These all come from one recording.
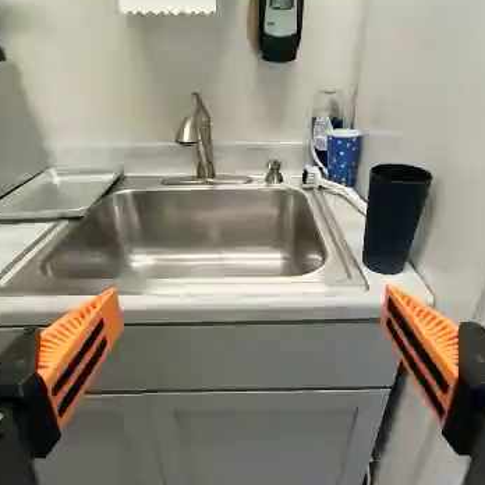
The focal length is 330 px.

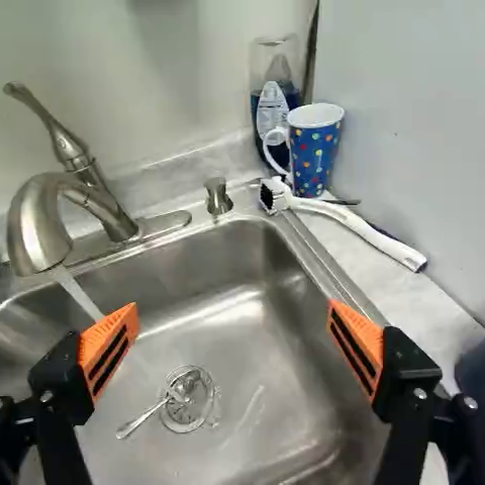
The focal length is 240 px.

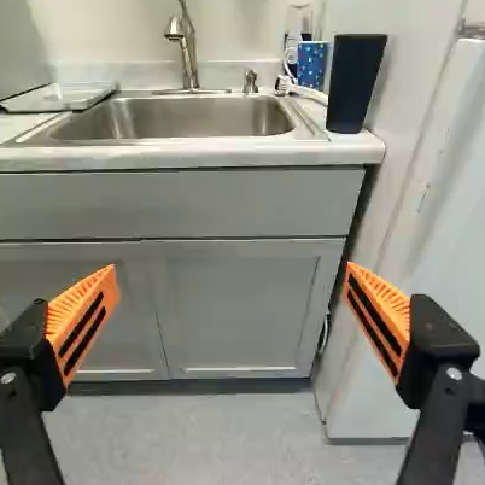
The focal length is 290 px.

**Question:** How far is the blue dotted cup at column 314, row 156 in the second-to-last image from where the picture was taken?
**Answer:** about 39.4 centimeters

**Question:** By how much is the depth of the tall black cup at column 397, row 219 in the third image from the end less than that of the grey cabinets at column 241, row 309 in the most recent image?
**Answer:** 22.2 centimeters

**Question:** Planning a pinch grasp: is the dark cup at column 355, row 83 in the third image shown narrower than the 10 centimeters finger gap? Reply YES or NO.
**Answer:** YES

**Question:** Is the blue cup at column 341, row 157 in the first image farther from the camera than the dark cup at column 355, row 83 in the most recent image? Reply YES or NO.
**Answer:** YES

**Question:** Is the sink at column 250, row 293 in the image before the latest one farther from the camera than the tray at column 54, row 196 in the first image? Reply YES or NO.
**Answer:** NO

